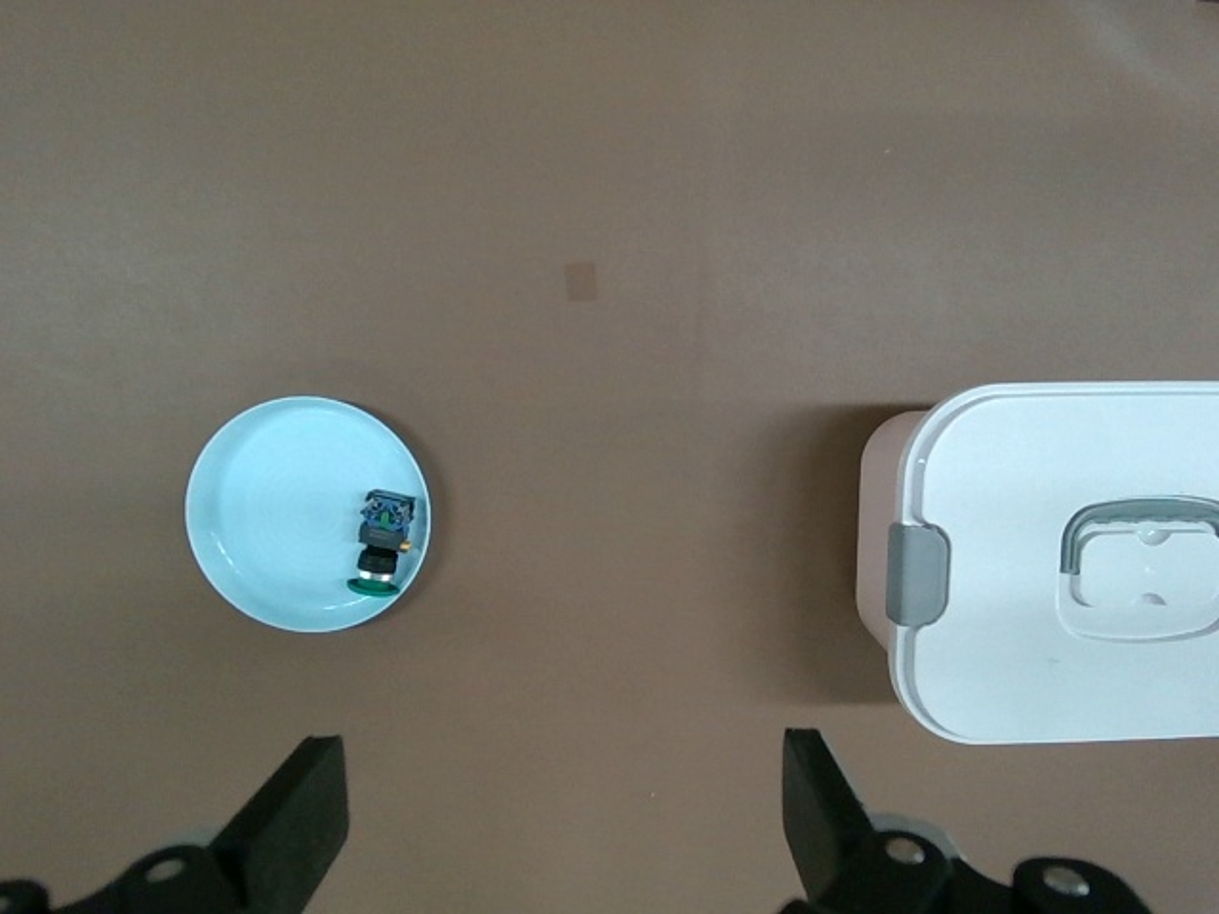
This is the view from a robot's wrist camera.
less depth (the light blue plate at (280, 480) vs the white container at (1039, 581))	The white container
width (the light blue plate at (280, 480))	18 cm
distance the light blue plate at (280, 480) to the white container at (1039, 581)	55 cm
